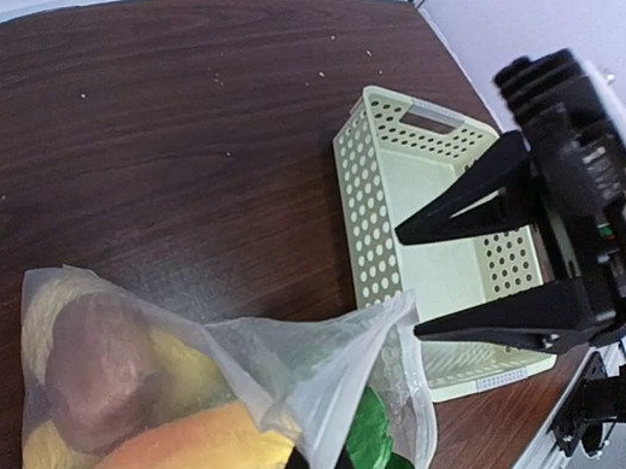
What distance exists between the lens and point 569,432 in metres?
0.45

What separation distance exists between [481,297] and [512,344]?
0.31m

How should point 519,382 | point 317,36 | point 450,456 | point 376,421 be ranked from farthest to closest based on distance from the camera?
1. point 317,36
2. point 519,382
3. point 450,456
4. point 376,421

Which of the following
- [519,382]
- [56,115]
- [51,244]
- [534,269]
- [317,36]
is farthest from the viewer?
[317,36]

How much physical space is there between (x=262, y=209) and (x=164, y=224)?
9.2 centimetres

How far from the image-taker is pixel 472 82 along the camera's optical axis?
2.315 ft

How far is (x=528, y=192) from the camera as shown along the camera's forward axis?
180 millimetres

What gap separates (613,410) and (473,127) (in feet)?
1.46

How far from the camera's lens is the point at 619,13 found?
0.45m

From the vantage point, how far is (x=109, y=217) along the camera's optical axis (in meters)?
0.30

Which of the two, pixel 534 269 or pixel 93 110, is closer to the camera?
pixel 93 110

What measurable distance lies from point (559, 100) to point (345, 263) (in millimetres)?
313

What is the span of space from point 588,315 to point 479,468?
0.35 metres

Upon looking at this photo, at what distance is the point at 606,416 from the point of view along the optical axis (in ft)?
1.45

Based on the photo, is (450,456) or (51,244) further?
(450,456)

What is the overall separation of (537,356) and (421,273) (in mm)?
158

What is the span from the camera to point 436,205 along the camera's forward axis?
188 mm

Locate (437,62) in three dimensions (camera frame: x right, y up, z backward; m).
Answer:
(0.211, 0.294, -0.627)

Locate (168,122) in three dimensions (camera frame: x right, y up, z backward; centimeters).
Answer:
(-13.7, 10.6, -35.8)

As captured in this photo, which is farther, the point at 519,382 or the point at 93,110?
the point at 519,382

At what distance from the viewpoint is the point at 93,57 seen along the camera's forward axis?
0.34 metres

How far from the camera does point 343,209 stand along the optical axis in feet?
1.33

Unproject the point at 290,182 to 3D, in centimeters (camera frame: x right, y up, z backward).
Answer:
(-2.3, 5.1, -39.7)
